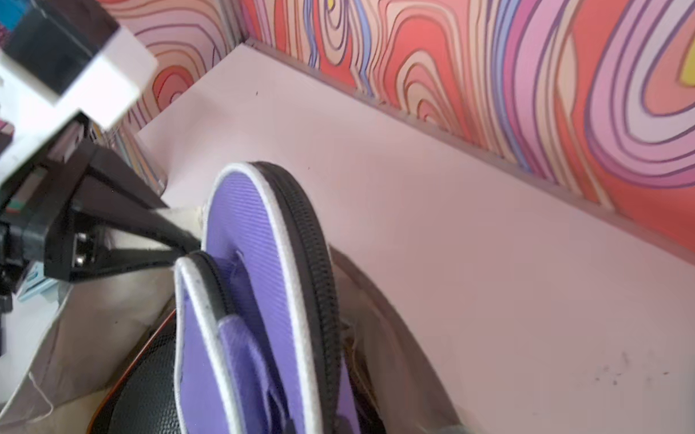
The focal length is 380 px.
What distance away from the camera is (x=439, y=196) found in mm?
595

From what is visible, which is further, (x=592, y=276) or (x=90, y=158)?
(x=592, y=276)

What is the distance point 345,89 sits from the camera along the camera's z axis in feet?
2.45

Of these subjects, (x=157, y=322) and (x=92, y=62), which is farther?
(x=157, y=322)

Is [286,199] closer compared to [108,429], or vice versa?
[286,199]

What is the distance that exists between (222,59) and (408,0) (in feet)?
1.36

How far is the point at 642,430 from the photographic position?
436 mm

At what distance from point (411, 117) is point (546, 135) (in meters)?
0.22

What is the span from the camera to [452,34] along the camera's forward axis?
565 millimetres

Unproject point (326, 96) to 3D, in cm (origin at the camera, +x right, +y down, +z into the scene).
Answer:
(-4.4, -21.0, 71.9)

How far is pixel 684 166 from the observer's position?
0.50m

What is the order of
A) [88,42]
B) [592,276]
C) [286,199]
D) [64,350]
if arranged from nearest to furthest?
[286,199] < [88,42] < [64,350] < [592,276]

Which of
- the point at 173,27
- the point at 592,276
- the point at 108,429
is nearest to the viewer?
the point at 108,429

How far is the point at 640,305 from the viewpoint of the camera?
50.3 cm

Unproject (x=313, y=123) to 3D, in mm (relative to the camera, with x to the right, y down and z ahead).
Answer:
(-66, -157, 685)

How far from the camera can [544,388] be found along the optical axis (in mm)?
458

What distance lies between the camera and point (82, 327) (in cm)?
25.8

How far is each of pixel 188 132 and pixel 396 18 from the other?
406 mm

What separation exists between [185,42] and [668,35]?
2.487 feet

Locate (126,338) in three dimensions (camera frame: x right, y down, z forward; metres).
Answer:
(-0.191, 0.097, 0.313)

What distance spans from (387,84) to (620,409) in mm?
541

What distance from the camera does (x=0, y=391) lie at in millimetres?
479

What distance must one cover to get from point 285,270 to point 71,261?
17.7cm
